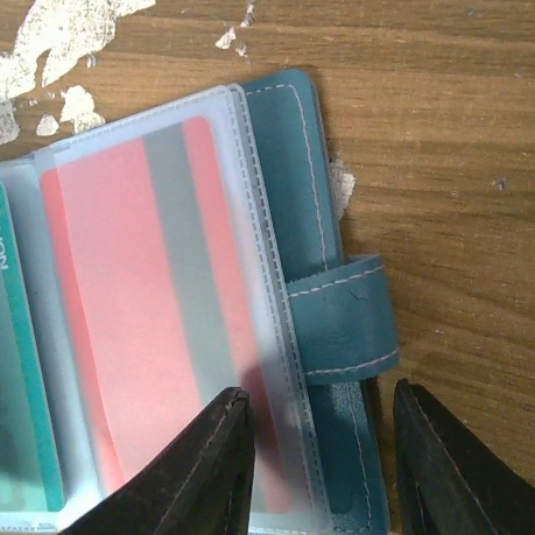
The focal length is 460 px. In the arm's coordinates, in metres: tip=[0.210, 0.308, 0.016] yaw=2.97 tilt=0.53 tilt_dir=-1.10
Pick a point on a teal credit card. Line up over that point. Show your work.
Teal credit card: pixel (4, 465)
Spot straight below the gripper: (325, 413)
Error right in the image: about -0.088 m
Error up in the image: about -0.021 m
Image right, in the arm's axes = (cos(yaw), sin(yaw)) = (cos(2.97), sin(2.97)) = (-0.985, 0.171)
Image up, in the arm's axes = (-sin(yaw), cos(yaw)) = (-0.171, -0.985)
Move = error right * image right + error up * image up = -0.088 * (-0.985, 0.171) + (-0.021) * (-0.171, -0.985) = (0.090, 0.006) m
New position = tip + move = (0.210, 0.308) + (0.090, 0.006) = (0.300, 0.314) m
Distance to move = sqrt(0.090^2 + 0.006^2) = 0.090 m
Lined up already (within 0.02 m)? 0.090 >= 0.02, so no
